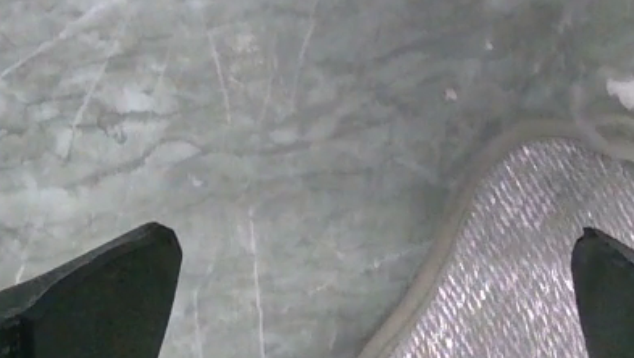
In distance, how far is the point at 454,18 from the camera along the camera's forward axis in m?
0.253

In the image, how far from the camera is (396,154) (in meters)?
0.253

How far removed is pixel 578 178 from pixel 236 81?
128 mm

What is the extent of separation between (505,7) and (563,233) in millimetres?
87

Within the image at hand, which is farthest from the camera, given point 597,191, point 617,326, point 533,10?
point 533,10

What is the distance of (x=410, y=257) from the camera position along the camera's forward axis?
250 millimetres

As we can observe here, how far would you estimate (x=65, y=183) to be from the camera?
27.1cm

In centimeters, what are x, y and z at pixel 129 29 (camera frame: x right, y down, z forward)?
(-7.0, -5.6, 27.1)

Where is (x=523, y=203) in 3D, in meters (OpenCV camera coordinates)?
(0.069, 0.008, 0.228)

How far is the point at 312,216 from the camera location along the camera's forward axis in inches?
10.08

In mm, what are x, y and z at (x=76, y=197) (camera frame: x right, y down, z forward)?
(-88, 7, 270)

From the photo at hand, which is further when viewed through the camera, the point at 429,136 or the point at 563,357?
the point at 429,136

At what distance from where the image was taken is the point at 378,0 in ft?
0.845

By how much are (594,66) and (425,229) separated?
8.6 cm

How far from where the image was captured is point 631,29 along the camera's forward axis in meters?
0.243

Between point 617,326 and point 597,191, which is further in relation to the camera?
point 597,191

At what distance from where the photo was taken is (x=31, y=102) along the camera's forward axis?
274 mm

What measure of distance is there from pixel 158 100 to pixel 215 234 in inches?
2.14

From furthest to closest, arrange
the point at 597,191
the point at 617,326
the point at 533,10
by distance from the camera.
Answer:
the point at 533,10
the point at 597,191
the point at 617,326

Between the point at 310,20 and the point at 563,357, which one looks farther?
the point at 310,20

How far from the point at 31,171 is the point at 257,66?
0.305 ft

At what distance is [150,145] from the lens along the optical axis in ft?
0.875

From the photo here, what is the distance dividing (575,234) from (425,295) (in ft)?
0.178
